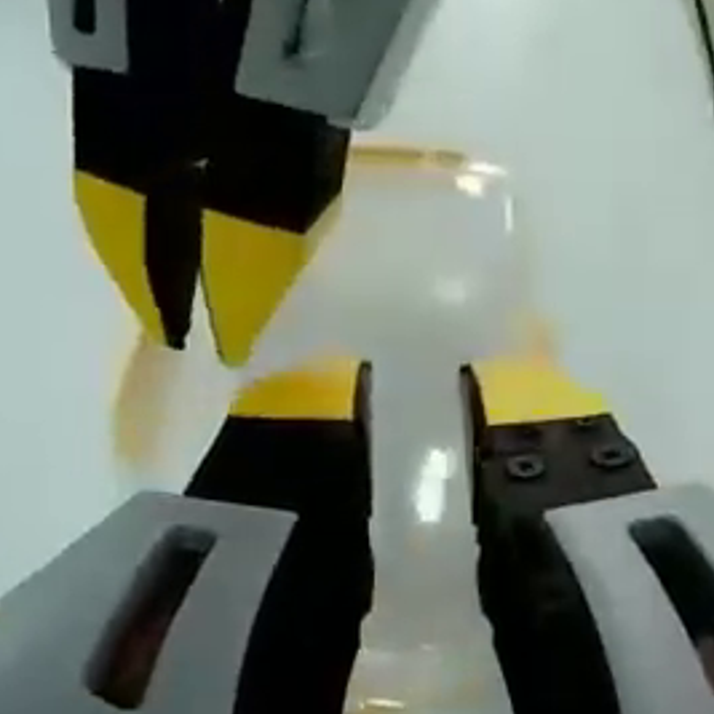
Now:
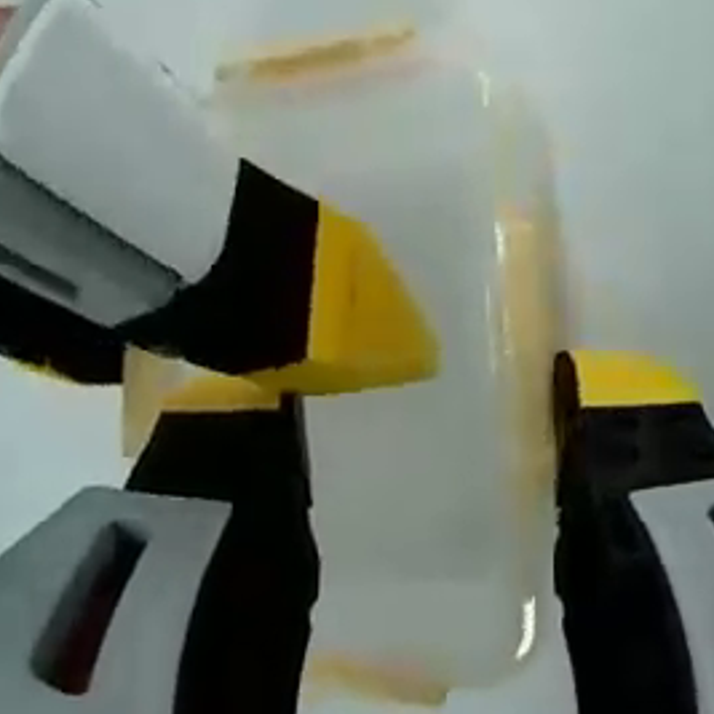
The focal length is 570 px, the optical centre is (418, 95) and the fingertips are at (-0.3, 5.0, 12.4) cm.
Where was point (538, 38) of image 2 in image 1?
[549, 187]
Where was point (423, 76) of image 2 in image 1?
[468, 192]
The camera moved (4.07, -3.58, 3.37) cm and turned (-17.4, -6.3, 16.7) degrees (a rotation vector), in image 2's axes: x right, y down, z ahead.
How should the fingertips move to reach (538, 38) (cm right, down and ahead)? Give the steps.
Same point in image 1: (549, 187)
Lens distortion: small
With the camera's turn undone = (549, 187) rotated by (17.4, 6.3, -16.7) degrees = (614, -38)
Disparity in x = 614 - 538 = 76 px
Pixels from centre = 614 - 418 = 196 px
Depth = (focal length × move right - pixels from centre × move ahead) / disparity = (570 × 4.07 - 196 × 3.37) / 76 = (2319.9 - 660.52) / 76 = 1659.38 / 76 = 21.8 cm
Right of the camera = (x - centre x) × depth / focal length = (538 - 418) × 21.8 / 570 = 4.6 cm
Down from the camera = (y - centre y) × depth / focal length = (38 - 95) × 21.8 / 570 = -2.2 cm
From the fingertips = (right, down, depth) - fingertips = (4.6, -2.2, 21.8) - (-0.3, 5.0, 12.4) = (4.9, -7.2, 9.4) cm
Between the fingers? no
